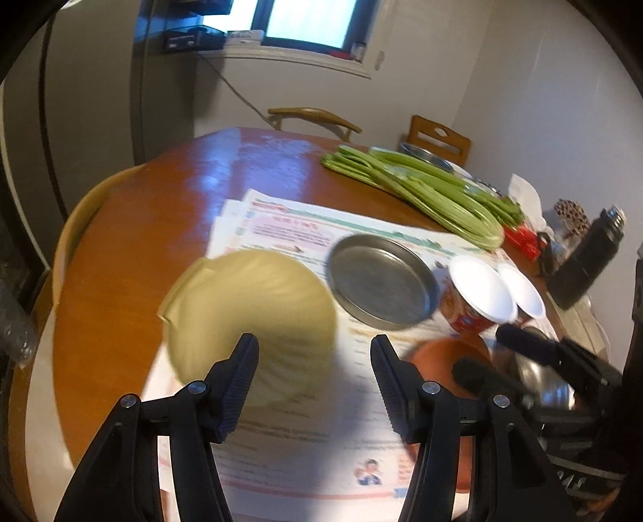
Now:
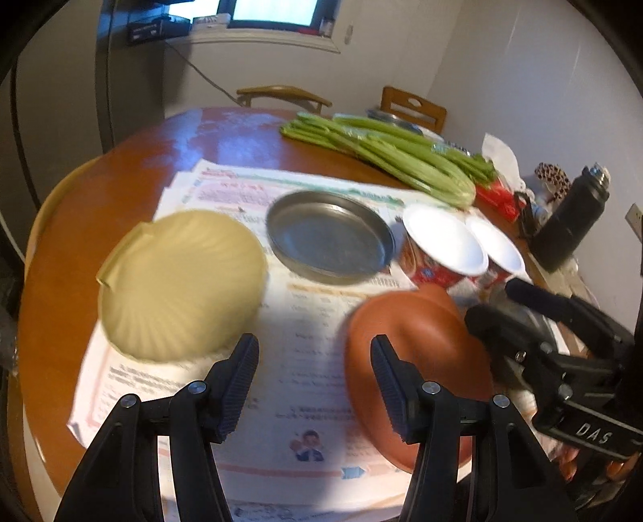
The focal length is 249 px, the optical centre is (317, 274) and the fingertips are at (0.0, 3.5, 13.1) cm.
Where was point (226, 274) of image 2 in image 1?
[294, 318]
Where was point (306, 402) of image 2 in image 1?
[367, 435]
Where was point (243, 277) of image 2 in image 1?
[311, 322]
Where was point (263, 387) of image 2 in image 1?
[330, 423]
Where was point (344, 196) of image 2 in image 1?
[392, 241]
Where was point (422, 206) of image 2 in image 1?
[463, 258]
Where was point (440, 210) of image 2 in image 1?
[478, 261]
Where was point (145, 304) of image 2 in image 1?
[212, 343]
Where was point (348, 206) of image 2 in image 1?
[396, 252]
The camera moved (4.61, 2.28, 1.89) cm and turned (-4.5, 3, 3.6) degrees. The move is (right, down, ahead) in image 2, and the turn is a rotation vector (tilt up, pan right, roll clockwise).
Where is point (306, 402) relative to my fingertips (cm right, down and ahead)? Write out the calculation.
Same point in image 1: (367, 435)
Lens distortion: too large to triangulate
Depth by eye ≈ 15.6 cm
Right of the camera ≈ -0.7 cm
Down from the camera ≈ 8.8 cm
From the fingertips = (right, down, depth) - fingertips = (-0.7, 8.8, 15.6) - (0.0, 3.5, 13.1) = (-0.7, 5.3, 2.5) cm
Between the fingers? no
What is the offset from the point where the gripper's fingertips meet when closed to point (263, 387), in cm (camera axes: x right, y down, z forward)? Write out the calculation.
Same point in image 1: (330, 423)
Lens distortion: too large to triangulate
Depth by eye ≈ 15.6 cm
Right of the camera ≈ -3.7 cm
Down from the camera ≈ 7.8 cm
From the fingertips = (right, down, depth) - fingertips = (-3.7, 7.8, 15.6) - (0.0, 3.5, 13.1) = (-3.7, 4.3, 2.5) cm
Between the fingers? no
